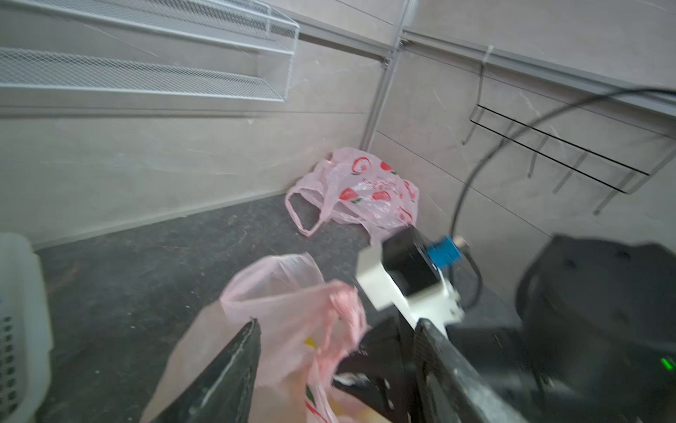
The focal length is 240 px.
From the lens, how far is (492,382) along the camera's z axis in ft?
0.501

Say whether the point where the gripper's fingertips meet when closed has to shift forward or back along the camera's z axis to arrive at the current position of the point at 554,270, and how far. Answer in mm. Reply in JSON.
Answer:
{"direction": "forward", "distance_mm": 35}

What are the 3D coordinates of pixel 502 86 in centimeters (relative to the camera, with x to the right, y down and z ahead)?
(40.6, -26.5, 58.0)

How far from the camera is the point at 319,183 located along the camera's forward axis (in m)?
0.704

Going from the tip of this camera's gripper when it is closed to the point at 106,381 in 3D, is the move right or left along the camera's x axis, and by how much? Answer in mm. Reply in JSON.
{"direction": "left", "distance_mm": 301}

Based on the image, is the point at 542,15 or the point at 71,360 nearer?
the point at 71,360

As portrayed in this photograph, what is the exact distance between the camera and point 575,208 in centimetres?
53.1

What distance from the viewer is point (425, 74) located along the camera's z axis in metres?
0.711

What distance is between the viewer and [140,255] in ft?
1.482

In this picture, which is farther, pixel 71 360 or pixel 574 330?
pixel 71 360

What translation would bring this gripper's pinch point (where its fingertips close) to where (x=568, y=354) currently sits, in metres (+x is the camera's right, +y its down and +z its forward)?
(0.124, 0.027, 0.032)

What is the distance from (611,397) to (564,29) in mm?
651

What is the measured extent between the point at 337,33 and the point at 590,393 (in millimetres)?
694

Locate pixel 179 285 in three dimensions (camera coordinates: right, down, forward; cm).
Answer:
(-28.6, 14.1, 42.7)

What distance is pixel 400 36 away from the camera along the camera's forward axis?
0.730 m

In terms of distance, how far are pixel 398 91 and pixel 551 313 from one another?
775mm

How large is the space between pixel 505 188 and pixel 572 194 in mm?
126

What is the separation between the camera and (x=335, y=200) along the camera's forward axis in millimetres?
674

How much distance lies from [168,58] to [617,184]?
896mm

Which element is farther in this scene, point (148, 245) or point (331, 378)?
point (148, 245)

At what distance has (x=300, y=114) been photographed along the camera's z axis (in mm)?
665

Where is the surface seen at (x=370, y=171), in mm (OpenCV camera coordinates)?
(102, -89, 739)

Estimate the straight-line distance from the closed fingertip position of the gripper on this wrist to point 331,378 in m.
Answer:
0.132

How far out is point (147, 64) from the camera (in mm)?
408

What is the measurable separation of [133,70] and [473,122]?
746mm

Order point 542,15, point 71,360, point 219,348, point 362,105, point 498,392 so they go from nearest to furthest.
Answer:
point 498,392, point 219,348, point 71,360, point 542,15, point 362,105

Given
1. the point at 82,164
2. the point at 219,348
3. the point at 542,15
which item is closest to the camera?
the point at 219,348
